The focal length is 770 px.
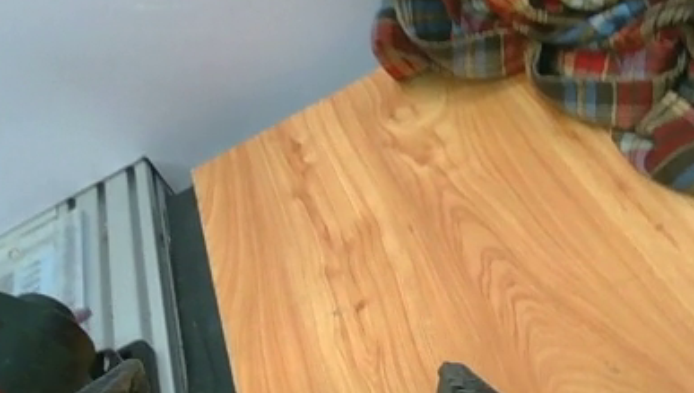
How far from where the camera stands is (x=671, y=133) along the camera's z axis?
42.4 centimetres

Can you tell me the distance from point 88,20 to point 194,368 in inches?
10.88

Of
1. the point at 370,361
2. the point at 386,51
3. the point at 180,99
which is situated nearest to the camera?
the point at 370,361

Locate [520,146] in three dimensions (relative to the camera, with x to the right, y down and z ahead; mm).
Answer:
(109, -30, 493)

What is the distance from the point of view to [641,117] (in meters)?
0.446

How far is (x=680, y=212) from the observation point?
41.1 cm

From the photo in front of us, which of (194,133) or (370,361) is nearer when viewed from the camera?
(370,361)

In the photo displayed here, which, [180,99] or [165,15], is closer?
[165,15]

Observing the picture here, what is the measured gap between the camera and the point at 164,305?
0.523 meters

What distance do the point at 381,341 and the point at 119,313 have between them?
0.211m

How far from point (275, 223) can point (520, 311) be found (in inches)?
7.76

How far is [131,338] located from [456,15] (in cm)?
30.2

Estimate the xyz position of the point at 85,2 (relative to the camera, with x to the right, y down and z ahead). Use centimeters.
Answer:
(-19.1, -14.0, 57.3)

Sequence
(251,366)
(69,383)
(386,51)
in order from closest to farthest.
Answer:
(69,383) < (251,366) < (386,51)

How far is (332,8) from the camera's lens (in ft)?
2.044

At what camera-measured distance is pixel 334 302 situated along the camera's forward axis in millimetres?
464

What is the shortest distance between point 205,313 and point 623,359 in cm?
27.1

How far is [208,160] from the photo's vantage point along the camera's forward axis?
62.4 cm

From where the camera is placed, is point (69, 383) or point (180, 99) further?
point (180, 99)

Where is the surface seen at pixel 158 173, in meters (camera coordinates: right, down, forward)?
(-0.165, -0.019, 0.676)

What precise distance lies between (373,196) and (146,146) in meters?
0.239

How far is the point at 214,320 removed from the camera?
50.2cm

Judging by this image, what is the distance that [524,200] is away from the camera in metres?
0.461
